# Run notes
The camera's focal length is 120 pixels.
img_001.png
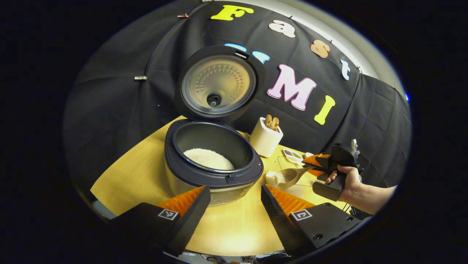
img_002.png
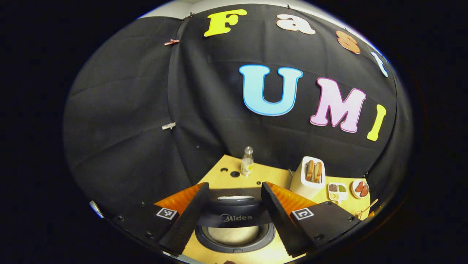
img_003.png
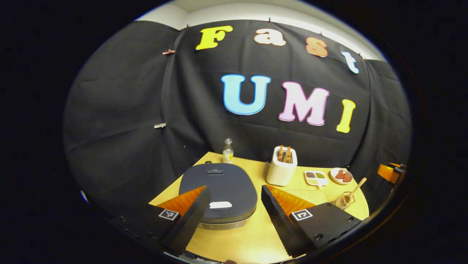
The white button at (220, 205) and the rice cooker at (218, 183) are 8.5 centimetres apart.
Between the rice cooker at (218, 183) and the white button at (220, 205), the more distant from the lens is the rice cooker.
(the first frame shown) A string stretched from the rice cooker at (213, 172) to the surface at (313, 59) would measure 108.0 centimetres.
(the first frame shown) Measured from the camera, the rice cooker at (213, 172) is 19.8 centimetres away.
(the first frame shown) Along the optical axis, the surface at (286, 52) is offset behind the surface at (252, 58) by 35.2 centimetres.
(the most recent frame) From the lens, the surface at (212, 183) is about 31.2 centimetres away.
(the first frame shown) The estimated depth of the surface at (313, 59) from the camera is 57.8 centimetres.
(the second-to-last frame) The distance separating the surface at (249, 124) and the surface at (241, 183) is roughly 36.1 centimetres.
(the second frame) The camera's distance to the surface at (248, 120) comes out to 63.3 centimetres.
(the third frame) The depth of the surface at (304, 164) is 73.1 centimetres.
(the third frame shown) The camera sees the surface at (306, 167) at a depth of 72.4 centimetres.
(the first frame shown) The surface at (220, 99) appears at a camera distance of 32.4 centimetres.
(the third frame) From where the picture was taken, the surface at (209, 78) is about 72.8 centimetres away.
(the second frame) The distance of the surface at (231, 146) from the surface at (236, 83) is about 42.7 centimetres.
